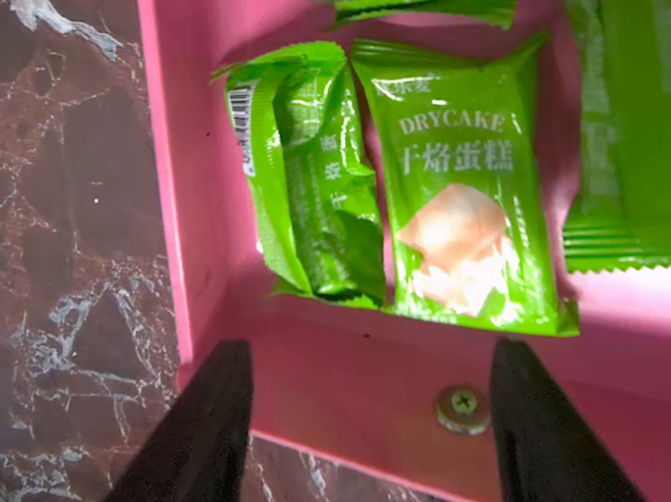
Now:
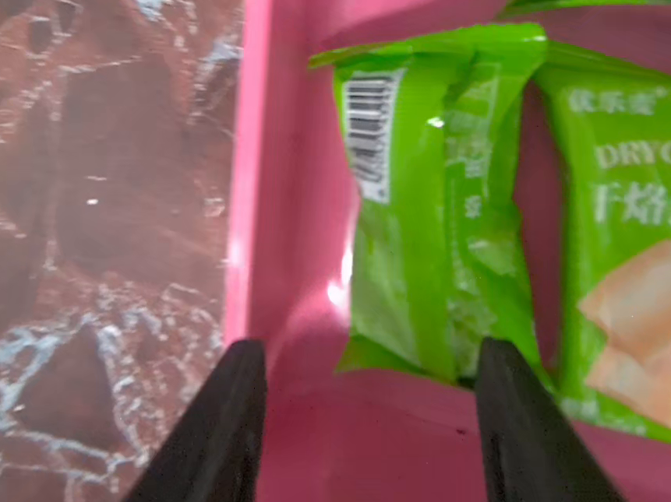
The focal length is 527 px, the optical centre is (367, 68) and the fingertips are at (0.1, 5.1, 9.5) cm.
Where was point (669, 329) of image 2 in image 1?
[464, 246]
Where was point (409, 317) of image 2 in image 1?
[283, 259]
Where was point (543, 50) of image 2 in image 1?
[343, 56]
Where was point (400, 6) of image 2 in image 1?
[270, 26]
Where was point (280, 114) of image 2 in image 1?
[197, 120]
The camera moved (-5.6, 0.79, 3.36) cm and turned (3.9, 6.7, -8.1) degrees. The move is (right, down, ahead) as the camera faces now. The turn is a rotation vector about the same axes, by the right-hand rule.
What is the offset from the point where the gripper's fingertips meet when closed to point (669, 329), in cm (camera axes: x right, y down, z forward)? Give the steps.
Match in image 1: (464, 246)
Lens distortion: small
Corrected for the turn = (464, 246) rotated by (-3.9, -6.7, 8.1) degrees = (374, 292)
Shift in x = 374 - 669 = -295 px
Pixels from centre = 374 - 367 = 7 px
Depth = (focal length * move right - pixels from centre * move ahead) / shift = (527 * (-5.6) - 7 * 3.36) / (-295) = (-2951.2 - 23.52) / (-295) = -2974.72 / (-295) = 10.1 cm
Right of the camera ≈ 5.8 cm
Down from the camera ≈ 4.7 cm
Offset = (right, down, depth) - fingertips = (5.8, 4.7, 10.1) - (0.1, 5.1, 9.5) = (5.7, -0.4, 0.6) cm
Between the fingers? no
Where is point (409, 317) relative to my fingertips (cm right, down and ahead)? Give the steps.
Match in image 1: (283, 259)
Lens distortion: small
Corrected for the turn = (283, 259) rotated by (-3.9, -6.7, 8.1) degrees = (185, 288)
Shift in x = 185 - 409 = -224 px
Pixels from centre = 185 - 367 = -182 px
Depth = (focal length * move right - pixels from centre * move ahead) / shift = (527 * (-5.6) - (-182) * 3.36) / (-224) = (-2951.2 - (-611.52)) / (-224) = -2339.68 / (-224) = 10.4 cm
Right of the camera ≈ 0.8 cm
Down from the camera ≈ 4.6 cm
Offset = (right, down, depth) - fingertips = (0.8, 4.6, 10.4) - (0.1, 5.1, 9.5) = (0.7, -0.5, 0.9) cm
Between the fingers? maybe
